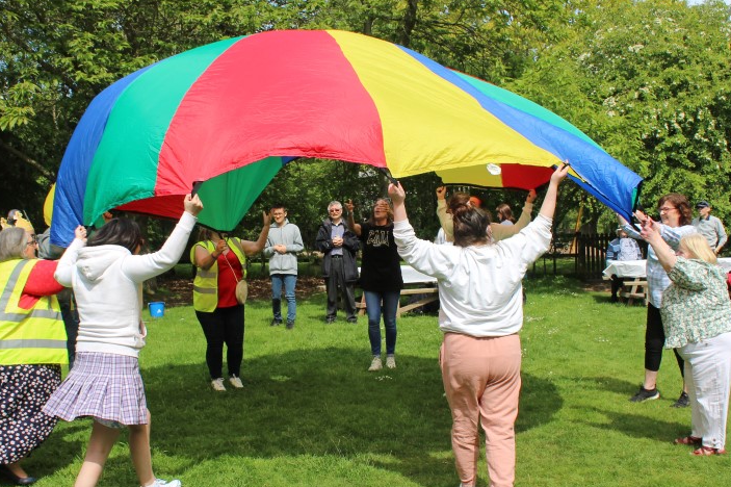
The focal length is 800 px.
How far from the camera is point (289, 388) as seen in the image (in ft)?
27.1

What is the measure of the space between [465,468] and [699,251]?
8.26ft

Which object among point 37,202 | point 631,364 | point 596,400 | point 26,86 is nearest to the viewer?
point 596,400

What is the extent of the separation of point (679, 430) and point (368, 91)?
12.3 feet

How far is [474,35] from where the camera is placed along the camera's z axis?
54.8ft

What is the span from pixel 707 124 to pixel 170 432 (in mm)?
14521

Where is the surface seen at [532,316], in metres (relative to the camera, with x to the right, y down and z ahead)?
(2.79, 1.23, 13.44)

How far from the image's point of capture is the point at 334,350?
10342 millimetres

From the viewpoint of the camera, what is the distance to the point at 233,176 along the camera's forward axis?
7.93 m

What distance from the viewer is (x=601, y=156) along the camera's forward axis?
253 inches

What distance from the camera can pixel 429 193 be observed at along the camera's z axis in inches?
758

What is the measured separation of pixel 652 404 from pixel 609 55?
42.5 ft

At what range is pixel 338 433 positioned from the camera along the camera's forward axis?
21.9 ft

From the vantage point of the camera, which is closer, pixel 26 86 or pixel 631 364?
pixel 631 364

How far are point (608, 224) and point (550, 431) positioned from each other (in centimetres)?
3318

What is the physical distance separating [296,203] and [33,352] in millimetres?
17159

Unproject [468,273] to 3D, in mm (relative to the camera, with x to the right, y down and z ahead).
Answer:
(612, 177, 4794)

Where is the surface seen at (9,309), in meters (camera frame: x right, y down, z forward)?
(-2.41, 0.45, 5.35)

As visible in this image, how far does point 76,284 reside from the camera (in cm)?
473

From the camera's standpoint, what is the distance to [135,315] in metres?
4.73

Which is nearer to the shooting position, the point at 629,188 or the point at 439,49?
the point at 629,188

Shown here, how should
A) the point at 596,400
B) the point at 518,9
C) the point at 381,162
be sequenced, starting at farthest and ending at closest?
the point at 518,9
the point at 596,400
the point at 381,162

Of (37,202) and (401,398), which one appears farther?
(37,202)
